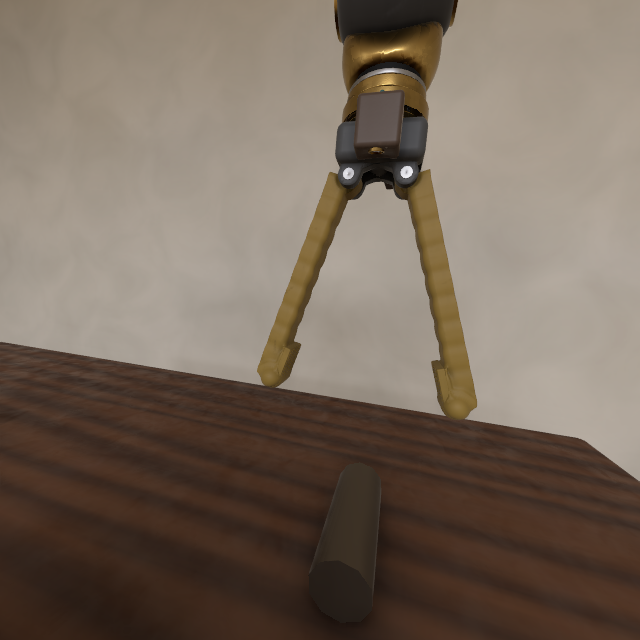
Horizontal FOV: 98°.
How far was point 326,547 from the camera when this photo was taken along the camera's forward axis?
0.210 metres

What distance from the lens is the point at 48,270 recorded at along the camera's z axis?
177.5 cm

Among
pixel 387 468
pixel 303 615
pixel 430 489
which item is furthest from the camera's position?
pixel 387 468

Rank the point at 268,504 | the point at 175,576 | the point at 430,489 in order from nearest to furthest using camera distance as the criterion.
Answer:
1. the point at 175,576
2. the point at 268,504
3. the point at 430,489

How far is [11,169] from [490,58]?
274.6 cm

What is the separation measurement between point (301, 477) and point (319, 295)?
3.432 feet

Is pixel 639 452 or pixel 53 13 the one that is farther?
pixel 53 13

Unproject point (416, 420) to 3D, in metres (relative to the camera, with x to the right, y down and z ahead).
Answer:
(0.187, 0.195, 0.536)

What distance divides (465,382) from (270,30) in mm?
1806

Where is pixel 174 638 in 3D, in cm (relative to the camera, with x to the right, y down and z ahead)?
(-9.6, 21.1, 18.3)

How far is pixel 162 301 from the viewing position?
1.577 m

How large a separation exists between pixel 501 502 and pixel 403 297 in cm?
98.6

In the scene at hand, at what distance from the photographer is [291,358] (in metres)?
0.265

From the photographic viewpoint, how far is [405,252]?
48.50 inches

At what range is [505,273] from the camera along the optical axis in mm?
1143

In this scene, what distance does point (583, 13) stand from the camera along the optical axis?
3.319ft

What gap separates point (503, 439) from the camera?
1.596 feet

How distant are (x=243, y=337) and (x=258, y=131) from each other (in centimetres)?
102.6

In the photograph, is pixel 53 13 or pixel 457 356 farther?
pixel 53 13

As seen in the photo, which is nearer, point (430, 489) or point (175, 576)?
point (175, 576)

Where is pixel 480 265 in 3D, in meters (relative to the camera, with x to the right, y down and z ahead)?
(0.674, -0.229, 1.163)

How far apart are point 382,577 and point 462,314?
44.90 inches

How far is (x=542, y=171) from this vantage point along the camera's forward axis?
1082mm
